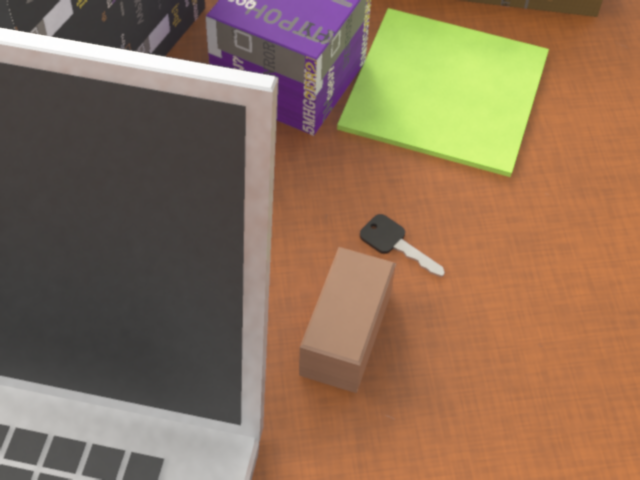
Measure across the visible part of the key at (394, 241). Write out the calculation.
Real span ≈ 5.2 cm
Opposite edges: (367, 223), (443, 275)
Span in the image = √((443 - 367)² + (275 - 223)²) = 92 px
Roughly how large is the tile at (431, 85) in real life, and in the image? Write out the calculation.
Real span ≈ 10.5 cm
Opposite edges: (362, 67), (528, 112)
Span in the image = √((528 - 362)² + (112 - 67)²) = 172 px
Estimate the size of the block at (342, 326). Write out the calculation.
Real span ≈ 6.8 cm
Opposite edges: (323, 382), (367, 255)
Span in the image = √((367 - 323)² + (382 - 255)²) = 134 px
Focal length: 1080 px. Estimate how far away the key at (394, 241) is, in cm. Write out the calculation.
Distance from the camera = focal length × real span / span in the image = 1080 × 5.2 / 92 = 61.0 cm
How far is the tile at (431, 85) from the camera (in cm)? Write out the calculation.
Distance from the camera = focal length × real span / span in the image = 1080 × 10.5 / 172 = 65.9 cm
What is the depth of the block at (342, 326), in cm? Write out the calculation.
Distance from the camera = focal length × real span / span in the image = 1080 × 6.8 / 134 = 54.8 cm
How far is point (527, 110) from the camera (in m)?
0.650
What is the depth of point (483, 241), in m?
0.599
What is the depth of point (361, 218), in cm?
60.5
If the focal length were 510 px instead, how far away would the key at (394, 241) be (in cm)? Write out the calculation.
Distance from the camera = focal length × real span / span in the image = 510 × 5.2 / 92 = 28.8 cm
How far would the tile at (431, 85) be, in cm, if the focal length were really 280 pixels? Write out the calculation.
Distance from the camera = focal length × real span / span in the image = 280 × 10.5 / 172 = 17.1 cm
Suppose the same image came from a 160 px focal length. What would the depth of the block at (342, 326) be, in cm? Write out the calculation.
Distance from the camera = focal length × real span / span in the image = 160 × 6.8 / 134 = 8.1 cm
